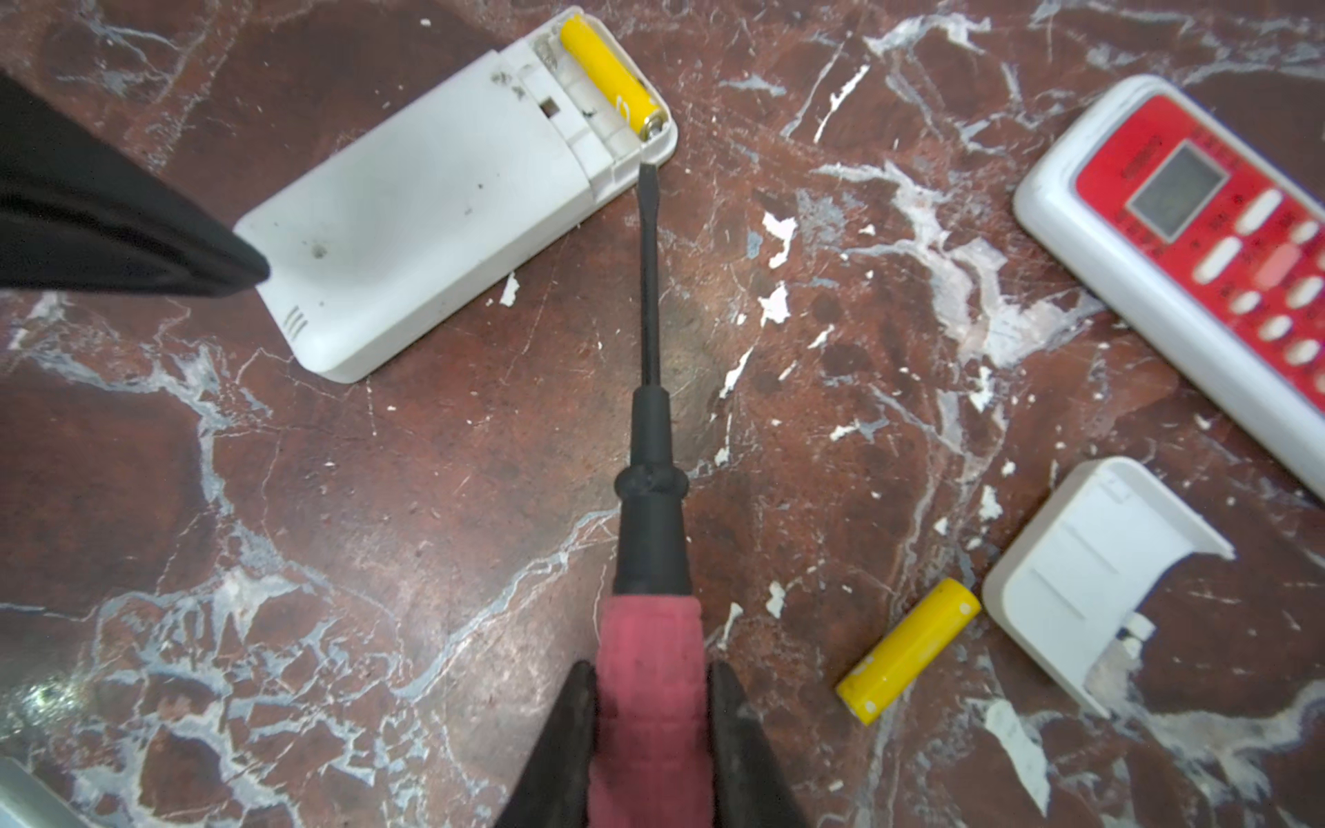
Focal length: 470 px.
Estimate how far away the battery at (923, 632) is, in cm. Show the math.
Real size ≈ 4.3 cm
Opposite edges: (850, 708), (966, 589)
Size in the image = √((966 − 850)² + (708 − 589)²) = 166 px
Distance = focal length × real size ÷ size in the image = 470 × 4.3 ÷ 166 = 12.2 cm
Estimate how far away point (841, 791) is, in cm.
12.6
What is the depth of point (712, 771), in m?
0.076
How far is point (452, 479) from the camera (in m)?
0.140
